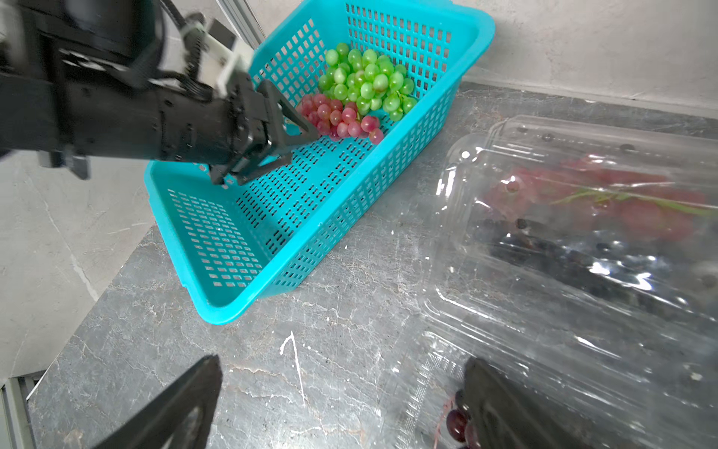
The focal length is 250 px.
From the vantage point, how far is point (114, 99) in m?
0.164

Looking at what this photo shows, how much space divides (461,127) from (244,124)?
25.2 centimetres

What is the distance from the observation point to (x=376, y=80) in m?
0.303

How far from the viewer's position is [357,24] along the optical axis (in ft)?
1.114

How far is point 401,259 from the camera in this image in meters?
0.276

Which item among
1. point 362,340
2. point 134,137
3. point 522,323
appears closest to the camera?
point 134,137

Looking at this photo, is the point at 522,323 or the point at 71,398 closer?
the point at 522,323

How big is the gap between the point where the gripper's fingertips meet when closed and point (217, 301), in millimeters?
169

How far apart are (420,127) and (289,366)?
0.270m

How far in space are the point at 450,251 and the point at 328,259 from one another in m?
0.137

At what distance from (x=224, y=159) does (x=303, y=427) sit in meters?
0.250

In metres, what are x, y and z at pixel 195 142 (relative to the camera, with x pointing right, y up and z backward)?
(-0.120, 0.061, -0.202)

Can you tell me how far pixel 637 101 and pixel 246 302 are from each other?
42.0 cm

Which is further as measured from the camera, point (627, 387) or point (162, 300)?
point (162, 300)

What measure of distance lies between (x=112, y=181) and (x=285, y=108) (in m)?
0.398

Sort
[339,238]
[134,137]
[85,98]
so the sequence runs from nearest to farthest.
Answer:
[85,98] < [134,137] < [339,238]

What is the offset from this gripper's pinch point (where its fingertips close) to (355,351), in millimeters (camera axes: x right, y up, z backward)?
(10, -70, -162)

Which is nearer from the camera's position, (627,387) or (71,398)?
(627,387)

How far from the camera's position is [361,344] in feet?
0.844

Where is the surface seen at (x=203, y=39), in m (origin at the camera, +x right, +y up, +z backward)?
(-0.126, 0.155, -0.225)

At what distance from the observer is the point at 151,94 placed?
181mm

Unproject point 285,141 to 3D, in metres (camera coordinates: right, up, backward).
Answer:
(-0.054, 0.071, -0.230)

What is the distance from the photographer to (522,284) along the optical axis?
0.757ft

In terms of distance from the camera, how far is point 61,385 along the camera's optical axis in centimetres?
37.5

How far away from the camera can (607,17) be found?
9.26 inches

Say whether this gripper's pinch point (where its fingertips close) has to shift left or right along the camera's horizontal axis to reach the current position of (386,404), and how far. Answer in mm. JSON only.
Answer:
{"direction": "right", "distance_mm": 38}

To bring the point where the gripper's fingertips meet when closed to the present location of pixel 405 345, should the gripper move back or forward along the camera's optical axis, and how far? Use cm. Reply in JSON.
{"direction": "forward", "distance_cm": 14.9}
